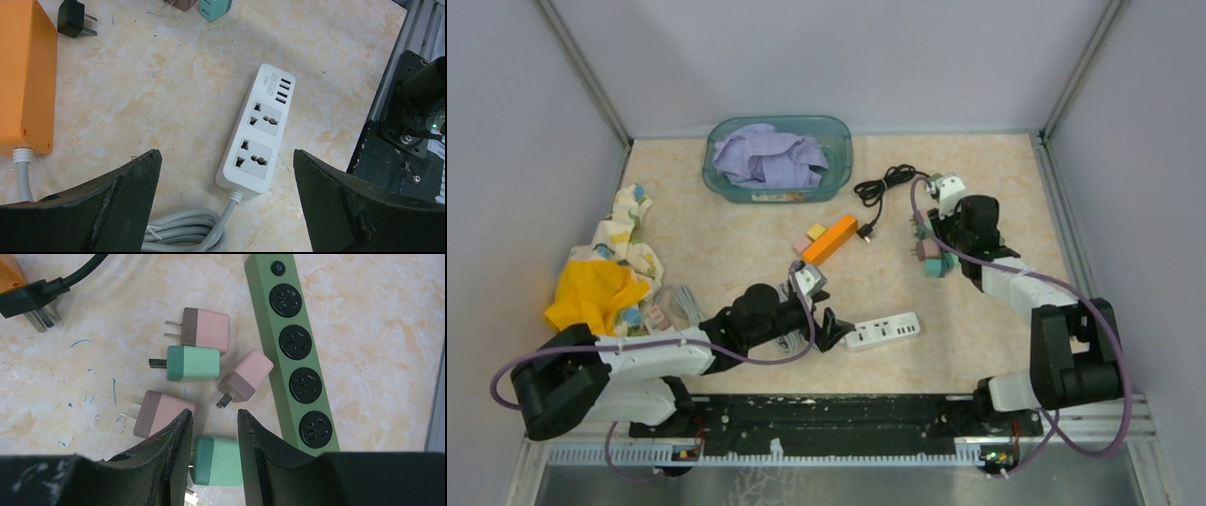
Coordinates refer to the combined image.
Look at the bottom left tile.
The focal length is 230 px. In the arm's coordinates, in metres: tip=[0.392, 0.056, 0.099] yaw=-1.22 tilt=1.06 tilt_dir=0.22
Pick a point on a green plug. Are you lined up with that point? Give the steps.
Green plug: pixel (192, 363)
Spot straight below the gripper: (199, 415)
Gap right in the image ~ -0.012 m
Gap up in the image ~ 0.042 m
Image right, in the arm's axes = (cos(yaw), sin(yaw)) = (cos(-1.22), sin(-1.22)) = (0.344, -0.939)
Image up, in the arm's axes = (-sin(yaw), cos(yaw)) = (0.939, 0.344)
Move = gap right * image right + gap up * image up = -0.012 * (0.344, -0.939) + 0.042 * (0.939, 0.344) = (0.035, 0.026) m
Target = tip + move = (0.392, 0.056) + (0.035, 0.026) = (0.427, 0.082) m
Length of the move = sqrt(0.035**2 + 0.026**2) = 0.044 m
Lined up (within 0.02 m)? 0.044 >= 0.02, so no
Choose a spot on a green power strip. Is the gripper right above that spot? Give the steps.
Green power strip: pixel (293, 354)
Spot straight below the gripper: (199, 415)
Gap right in the image ~ 0.089 m
Gap up in the image ~ 0.061 m
Image right, in the arm's axes = (cos(yaw), sin(yaw)) = (cos(-1.22), sin(-1.22)) = (0.344, -0.939)
Image up, in the arm's axes = (-sin(yaw), cos(yaw)) = (0.939, 0.344)
Move = gap right * image right + gap up * image up = 0.089 * (0.344, -0.939) + 0.061 * (0.939, 0.344) = (0.088, -0.063) m
Target = tip + move = (0.392, 0.056) + (0.088, -0.063) = (0.480, -0.007) m
Length of the move = sqrt(0.088**2 + (-0.063)**2) = 0.108 m
Lined up (within 0.02 m)? 0.108 >= 0.02, so no
